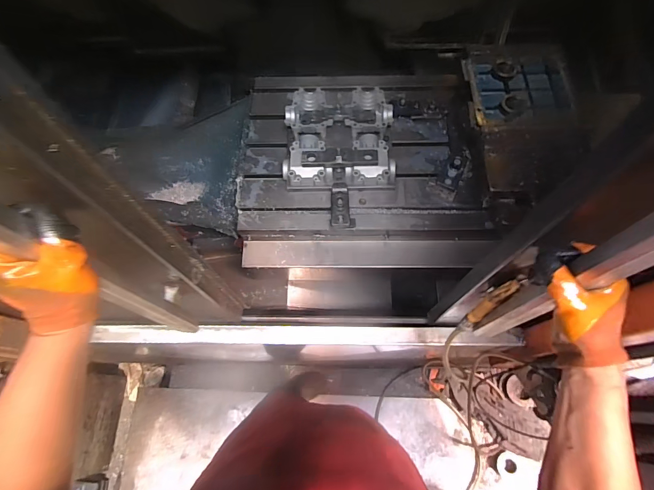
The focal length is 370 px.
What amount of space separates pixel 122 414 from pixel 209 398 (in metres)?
0.533

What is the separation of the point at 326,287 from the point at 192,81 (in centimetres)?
141.7

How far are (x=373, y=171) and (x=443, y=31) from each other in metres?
1.209

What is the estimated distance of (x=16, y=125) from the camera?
0.961ft

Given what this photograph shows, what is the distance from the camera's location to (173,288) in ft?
2.120

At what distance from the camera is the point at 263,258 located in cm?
105.3

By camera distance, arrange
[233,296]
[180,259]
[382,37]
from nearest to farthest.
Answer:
[180,259]
[233,296]
[382,37]

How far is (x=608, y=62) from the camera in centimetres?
155.6

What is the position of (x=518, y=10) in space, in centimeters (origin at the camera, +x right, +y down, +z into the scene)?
(87.9, -107.5, 168.9)

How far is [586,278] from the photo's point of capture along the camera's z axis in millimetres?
380

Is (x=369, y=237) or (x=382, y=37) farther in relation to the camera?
(x=382, y=37)

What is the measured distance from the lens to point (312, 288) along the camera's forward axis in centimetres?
119.3

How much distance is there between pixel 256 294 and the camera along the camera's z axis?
1.204 m

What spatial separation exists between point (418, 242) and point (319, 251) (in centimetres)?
27.9

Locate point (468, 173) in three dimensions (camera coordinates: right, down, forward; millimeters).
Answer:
(385, -194, 1005)

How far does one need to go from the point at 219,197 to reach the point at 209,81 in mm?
1095

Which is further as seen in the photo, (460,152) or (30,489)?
(460,152)

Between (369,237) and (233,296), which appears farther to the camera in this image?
(369,237)

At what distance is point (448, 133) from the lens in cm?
108.3

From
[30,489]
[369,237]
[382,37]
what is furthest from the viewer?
[382,37]

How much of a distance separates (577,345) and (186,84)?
2060mm

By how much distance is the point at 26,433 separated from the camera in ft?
1.139

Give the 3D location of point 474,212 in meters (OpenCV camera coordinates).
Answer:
(0.397, -0.088, 0.995)
